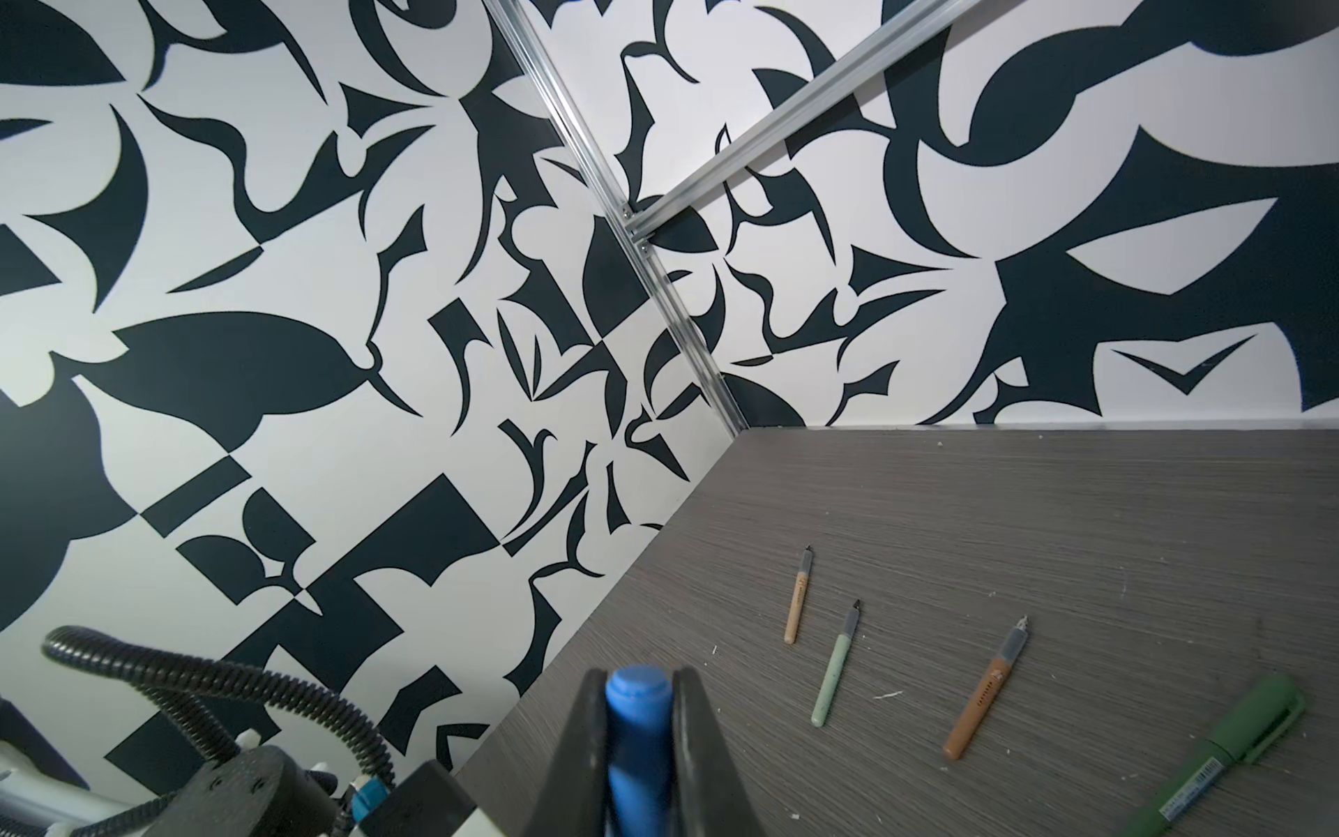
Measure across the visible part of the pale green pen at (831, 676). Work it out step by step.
Physical span ≈ 12.1 cm
Edges: (815, 725), (858, 599)
Span in the image = √((858 − 815)² + (725 − 599)²) = 133 px
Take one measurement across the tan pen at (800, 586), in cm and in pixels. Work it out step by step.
Physical span ≈ 11.4 cm
Edges: (788, 643), (809, 545)
Span in the image = √((809 − 788)² + (643 − 545)²) = 100 px
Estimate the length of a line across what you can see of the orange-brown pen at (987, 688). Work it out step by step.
Physical span ≈ 11.9 cm
Edges: (948, 757), (1027, 620)
Span in the image = √((1027 − 948)² + (757 − 620)²) = 158 px
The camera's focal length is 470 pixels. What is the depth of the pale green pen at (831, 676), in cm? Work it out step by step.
Distance from the camera = focal length × physical span ÷ span in the image = 470 × 12.1 ÷ 133 = 42.8 cm
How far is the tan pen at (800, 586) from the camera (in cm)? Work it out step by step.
Distance from the camera = focal length × physical span ÷ span in the image = 470 × 11.4 ÷ 100 = 53.6 cm
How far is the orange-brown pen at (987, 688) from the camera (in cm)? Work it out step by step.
Distance from the camera = focal length × physical span ÷ span in the image = 470 × 11.9 ÷ 158 = 35.4 cm
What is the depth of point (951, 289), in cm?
53.1
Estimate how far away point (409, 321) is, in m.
0.655
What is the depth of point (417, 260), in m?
0.659
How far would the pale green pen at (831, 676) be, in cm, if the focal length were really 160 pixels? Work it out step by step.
Distance from the camera = focal length × physical span ÷ span in the image = 160 × 12.1 ÷ 133 = 14.6 cm
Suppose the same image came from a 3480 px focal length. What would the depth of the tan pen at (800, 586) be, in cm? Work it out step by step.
Distance from the camera = focal length × physical span ÷ span in the image = 3480 × 11.4 ÷ 100 = 396.7 cm
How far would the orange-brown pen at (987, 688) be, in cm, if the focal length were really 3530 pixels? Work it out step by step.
Distance from the camera = focal length × physical span ÷ span in the image = 3530 × 11.9 ÷ 158 = 265.9 cm
